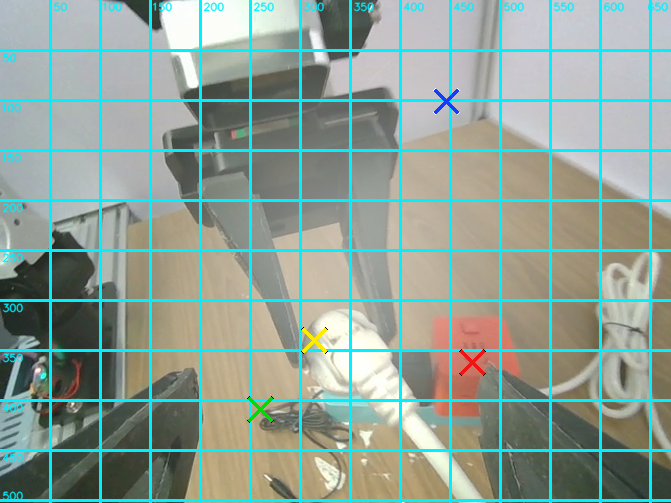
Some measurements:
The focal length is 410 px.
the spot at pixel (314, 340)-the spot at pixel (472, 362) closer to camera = the spot at pixel (314, 340)
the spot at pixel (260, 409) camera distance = 40.2 cm
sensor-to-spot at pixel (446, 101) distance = 83.3 cm
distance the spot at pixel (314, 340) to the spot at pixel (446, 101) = 79.1 cm
